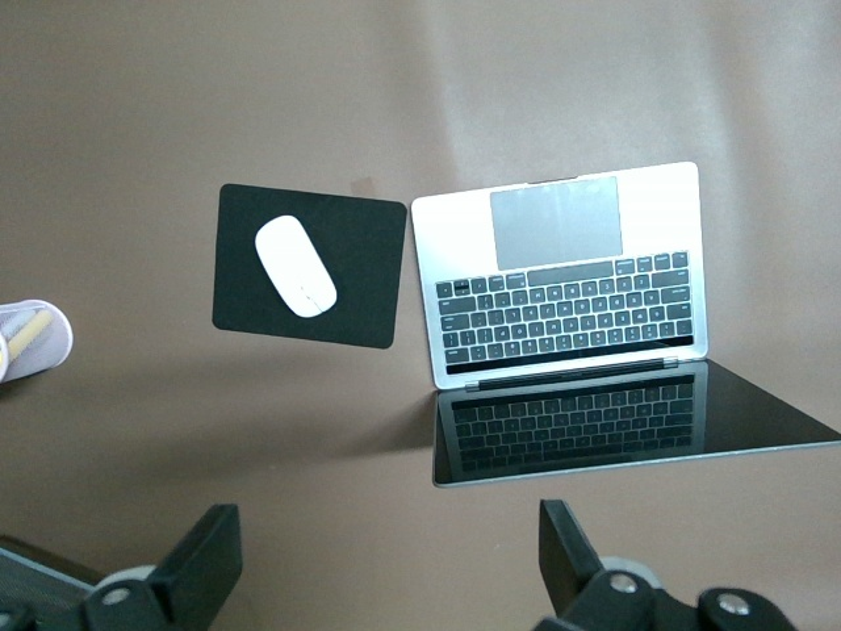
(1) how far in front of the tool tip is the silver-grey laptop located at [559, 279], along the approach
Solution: 395 mm
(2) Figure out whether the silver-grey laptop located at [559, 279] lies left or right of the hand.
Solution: right
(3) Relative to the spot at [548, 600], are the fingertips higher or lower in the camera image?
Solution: higher
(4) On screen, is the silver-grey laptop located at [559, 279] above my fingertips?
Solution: yes
